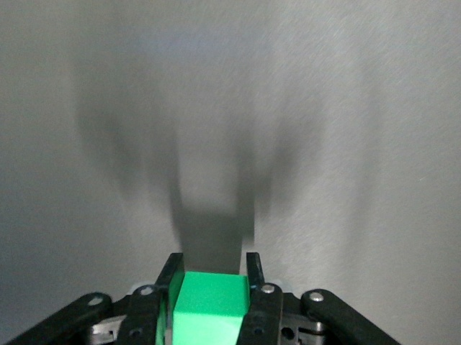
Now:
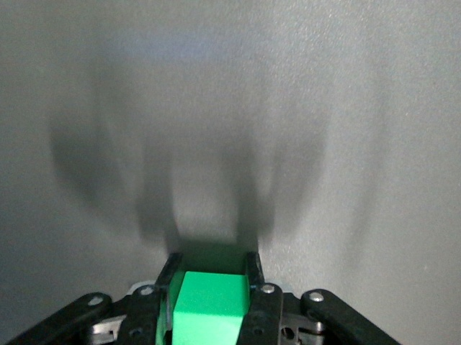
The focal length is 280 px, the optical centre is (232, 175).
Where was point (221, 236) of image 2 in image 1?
hidden
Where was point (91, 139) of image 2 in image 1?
[106, 215]
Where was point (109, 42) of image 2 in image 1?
[117, 142]
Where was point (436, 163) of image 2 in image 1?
[394, 232]
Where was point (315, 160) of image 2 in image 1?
[289, 230]
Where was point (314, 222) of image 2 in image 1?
[292, 279]
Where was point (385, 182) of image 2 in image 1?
[350, 248]
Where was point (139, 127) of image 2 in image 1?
[143, 206]
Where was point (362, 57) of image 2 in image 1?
[323, 149]
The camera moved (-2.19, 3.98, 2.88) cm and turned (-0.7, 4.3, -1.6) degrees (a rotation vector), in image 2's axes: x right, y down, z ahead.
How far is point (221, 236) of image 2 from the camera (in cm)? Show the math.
Same point in image 1: hidden, so can't triangulate
Depth by eye ≈ 15.5 cm
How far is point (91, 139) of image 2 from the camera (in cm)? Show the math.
Same point in image 1: (106, 215)
Lens distortion: small
Without the rotation = (106, 215) rotated by (0.7, -4.3, 1.6) degrees = (79, 209)
Disparity in y = 209 - 139 = 70 px
Pixels from centre = 209 - 175 = 34 px
Depth = (focal length * move down - pixels from centre * move ahead) / disparity = (280 * 3.98 - 34 * 2.88) / 70 = (1114.4 - 97.92) / 70 = 1016.48 / 70 = 14.5 cm
